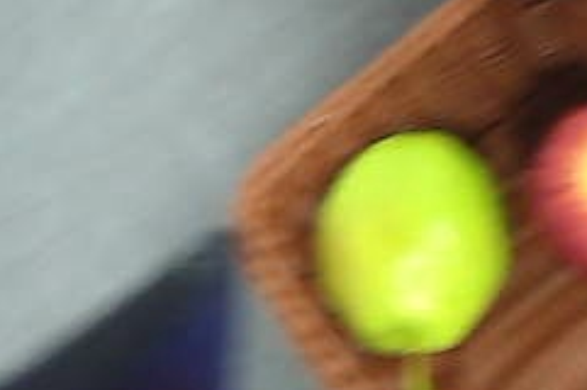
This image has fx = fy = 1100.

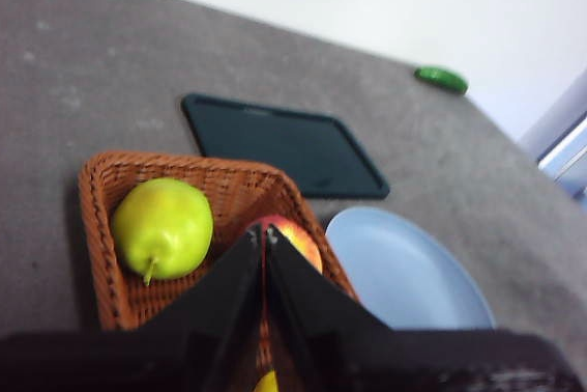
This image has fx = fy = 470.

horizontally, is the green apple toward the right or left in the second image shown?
left
